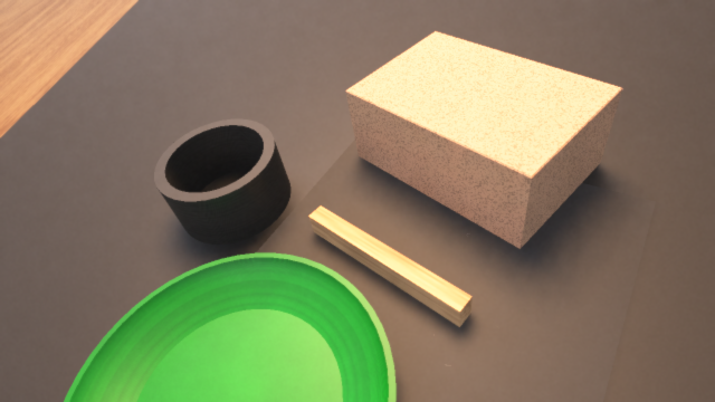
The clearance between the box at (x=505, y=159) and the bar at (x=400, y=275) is 5.8 cm.
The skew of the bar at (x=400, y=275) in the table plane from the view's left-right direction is 42 degrees.
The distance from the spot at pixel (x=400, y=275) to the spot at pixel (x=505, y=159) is 9.3 cm.
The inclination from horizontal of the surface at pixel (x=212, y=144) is 90 degrees.
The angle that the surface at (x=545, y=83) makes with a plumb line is 90 degrees.
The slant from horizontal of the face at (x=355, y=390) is 29 degrees.
